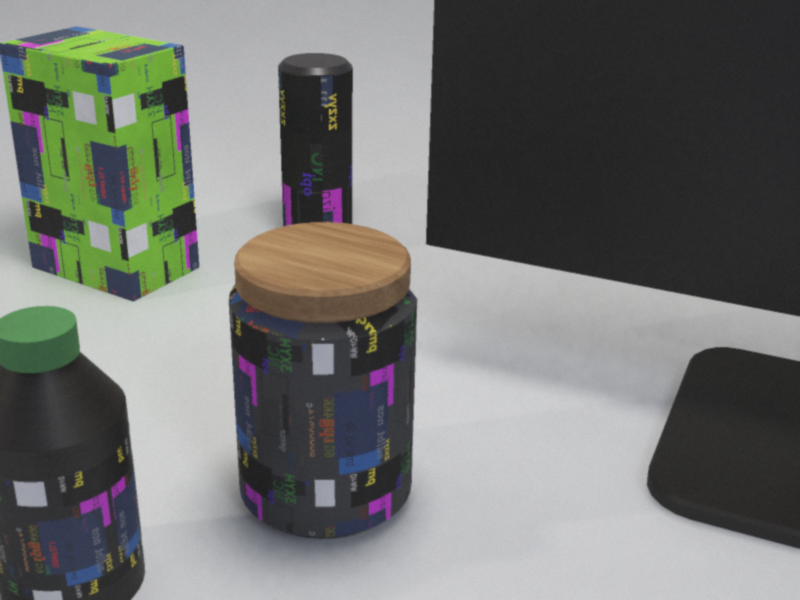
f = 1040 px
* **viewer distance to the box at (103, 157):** 26 in
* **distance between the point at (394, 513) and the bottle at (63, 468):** 6 in
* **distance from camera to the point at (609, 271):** 22 in
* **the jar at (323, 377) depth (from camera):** 17 in
